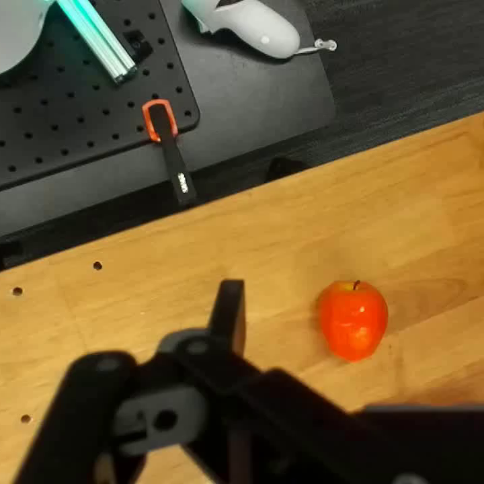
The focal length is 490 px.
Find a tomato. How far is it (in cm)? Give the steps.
Location: (353, 323)
Edges: (351, 281), (351, 361)
Span in pixels = 361 - 281 = 80 px
Actual span ≈ 8.7 cm
Distance = focal length * actual span / span in pixels = 490 * 8.7 / 80 = 53.3 cm
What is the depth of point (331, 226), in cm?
56.3
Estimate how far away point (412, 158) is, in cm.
57.8
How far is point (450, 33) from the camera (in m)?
1.418
